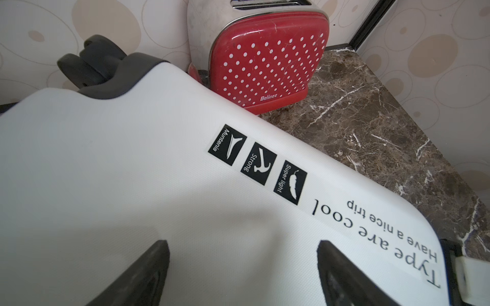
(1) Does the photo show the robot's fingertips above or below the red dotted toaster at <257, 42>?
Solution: below
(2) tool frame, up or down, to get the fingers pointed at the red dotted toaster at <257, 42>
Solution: up
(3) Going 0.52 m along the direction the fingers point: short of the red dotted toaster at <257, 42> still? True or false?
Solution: false
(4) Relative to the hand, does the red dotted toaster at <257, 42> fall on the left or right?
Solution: right
